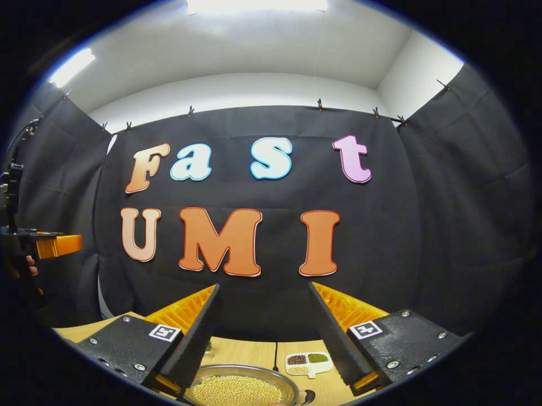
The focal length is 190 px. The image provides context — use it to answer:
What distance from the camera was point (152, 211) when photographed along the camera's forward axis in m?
0.542

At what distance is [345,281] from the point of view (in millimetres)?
517

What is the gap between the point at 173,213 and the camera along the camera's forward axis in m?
0.547

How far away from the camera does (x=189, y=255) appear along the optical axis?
1.675 ft

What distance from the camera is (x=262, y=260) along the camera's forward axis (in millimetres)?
518

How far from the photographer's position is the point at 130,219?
534 millimetres

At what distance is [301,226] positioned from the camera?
0.543 meters

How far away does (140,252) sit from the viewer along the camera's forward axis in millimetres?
519
